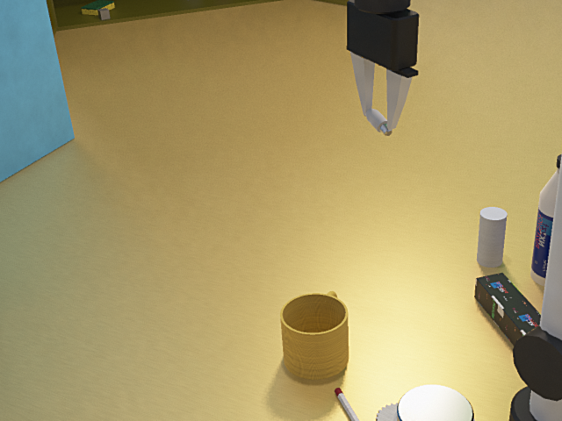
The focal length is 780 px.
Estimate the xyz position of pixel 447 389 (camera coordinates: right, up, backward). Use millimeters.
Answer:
(183, -198, -851)

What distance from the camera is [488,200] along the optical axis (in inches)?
56.28

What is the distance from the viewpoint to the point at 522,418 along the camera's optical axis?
35.67 inches

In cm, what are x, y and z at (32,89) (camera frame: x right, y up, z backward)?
(-51.9, 25.3, -164.6)

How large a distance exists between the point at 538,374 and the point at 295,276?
19.00 inches

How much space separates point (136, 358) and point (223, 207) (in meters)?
0.434

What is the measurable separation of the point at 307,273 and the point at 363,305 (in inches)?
4.95

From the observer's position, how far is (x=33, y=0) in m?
1.604

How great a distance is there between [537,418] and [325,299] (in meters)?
0.321

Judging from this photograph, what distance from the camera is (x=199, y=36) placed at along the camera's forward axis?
2.431 meters

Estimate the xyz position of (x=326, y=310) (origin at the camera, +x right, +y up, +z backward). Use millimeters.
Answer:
(63, -139, -1086)

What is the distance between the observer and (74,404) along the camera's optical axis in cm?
102.8

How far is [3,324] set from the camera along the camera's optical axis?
119.2 cm

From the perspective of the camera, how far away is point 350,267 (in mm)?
1265

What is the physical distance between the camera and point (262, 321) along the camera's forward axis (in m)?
1.156

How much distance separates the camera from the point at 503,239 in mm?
1222

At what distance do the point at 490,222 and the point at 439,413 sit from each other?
45.7cm
